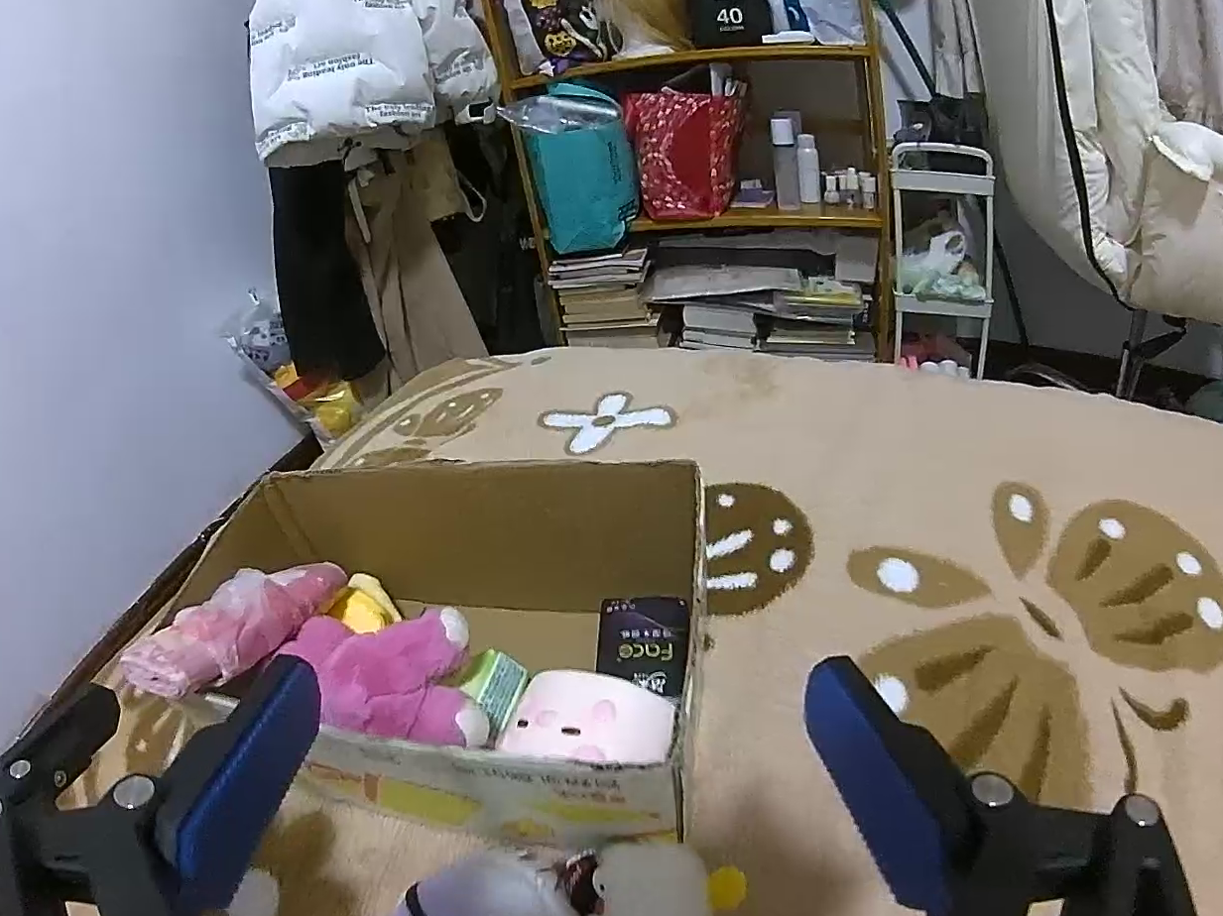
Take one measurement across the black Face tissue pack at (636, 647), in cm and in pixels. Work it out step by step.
True size ~ 4.6 cm
Opposite edges: (597, 644), (688, 651)
Apparent size = sqrt((688 - 597)**2 + (651 - 644)**2) = 91 px
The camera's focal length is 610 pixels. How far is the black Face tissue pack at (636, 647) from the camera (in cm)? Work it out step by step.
Distance from the camera = focal length * true size / apparent size = 610 * 4.6 / 91 = 30.8 cm
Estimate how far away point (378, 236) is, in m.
1.07
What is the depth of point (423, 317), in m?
1.20
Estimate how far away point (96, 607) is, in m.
0.94
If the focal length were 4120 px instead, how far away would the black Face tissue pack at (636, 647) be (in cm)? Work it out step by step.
Distance from the camera = focal length * true size / apparent size = 4120 * 4.6 / 91 = 208.3 cm
